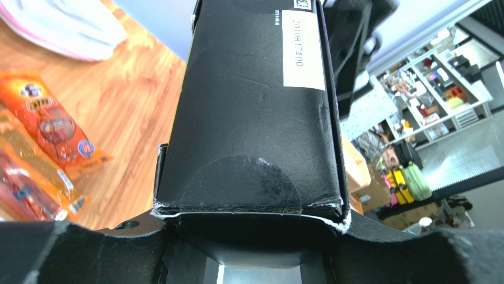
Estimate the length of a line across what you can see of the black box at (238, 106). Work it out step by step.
True size: about 5.7 cm
Edges: (178, 104), (337, 111)
Apparent size = sqrt((337 - 178)^2 + (111 - 104)^2) = 159 px
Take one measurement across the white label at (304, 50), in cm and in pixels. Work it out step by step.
True size: about 1.5 cm
Edges: (282, 51), (320, 50)
Apparent size = sqrt((320 - 282)^2 + (51 - 50)^2) = 38 px
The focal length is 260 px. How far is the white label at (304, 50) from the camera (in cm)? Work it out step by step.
Depth = focal length * true size / apparent size = 260 * 1.5 / 38 = 10.3 cm
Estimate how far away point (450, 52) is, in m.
4.01
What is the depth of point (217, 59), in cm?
10.1
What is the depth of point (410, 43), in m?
0.70
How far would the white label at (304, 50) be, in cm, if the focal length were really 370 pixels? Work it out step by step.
Depth = focal length * true size / apparent size = 370 * 1.5 / 38 = 14.6 cm
